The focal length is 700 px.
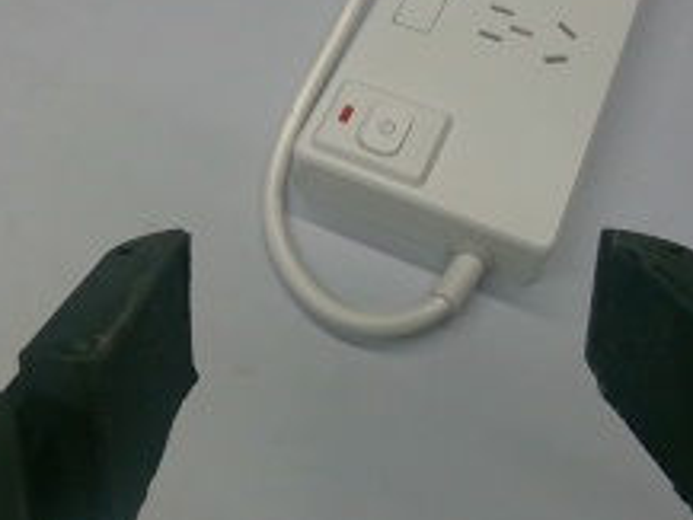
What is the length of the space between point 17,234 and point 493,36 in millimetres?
174

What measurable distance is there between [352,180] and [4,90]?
142 mm

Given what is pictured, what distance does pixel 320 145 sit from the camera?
215 mm

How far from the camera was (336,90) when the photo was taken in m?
0.226

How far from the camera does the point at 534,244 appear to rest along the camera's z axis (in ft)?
0.672

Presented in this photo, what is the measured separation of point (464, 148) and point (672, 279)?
0.137 metres

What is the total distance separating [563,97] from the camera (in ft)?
0.738

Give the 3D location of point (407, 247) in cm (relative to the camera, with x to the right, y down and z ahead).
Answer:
(2.0, -0.4, 22.8)

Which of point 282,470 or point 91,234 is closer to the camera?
point 282,470

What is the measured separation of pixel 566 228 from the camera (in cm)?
23.3

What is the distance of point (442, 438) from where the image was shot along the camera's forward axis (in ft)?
0.673

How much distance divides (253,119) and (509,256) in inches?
4.09

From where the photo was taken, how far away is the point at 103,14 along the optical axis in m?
0.270

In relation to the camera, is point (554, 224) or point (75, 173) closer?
point (554, 224)

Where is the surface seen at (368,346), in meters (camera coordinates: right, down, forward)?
(0.007, 0.026, 0.216)

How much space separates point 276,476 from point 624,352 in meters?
0.132

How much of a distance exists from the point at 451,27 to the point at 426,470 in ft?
0.475

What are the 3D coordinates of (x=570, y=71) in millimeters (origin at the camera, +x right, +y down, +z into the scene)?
(74, -62, 229)

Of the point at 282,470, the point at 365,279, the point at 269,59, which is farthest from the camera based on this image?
the point at 269,59

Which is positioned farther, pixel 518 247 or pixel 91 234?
pixel 91 234

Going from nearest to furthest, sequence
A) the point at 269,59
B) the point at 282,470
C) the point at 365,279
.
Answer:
the point at 282,470
the point at 365,279
the point at 269,59

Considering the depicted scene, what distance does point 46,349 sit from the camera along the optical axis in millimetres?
69

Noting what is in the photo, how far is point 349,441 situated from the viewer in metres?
0.204
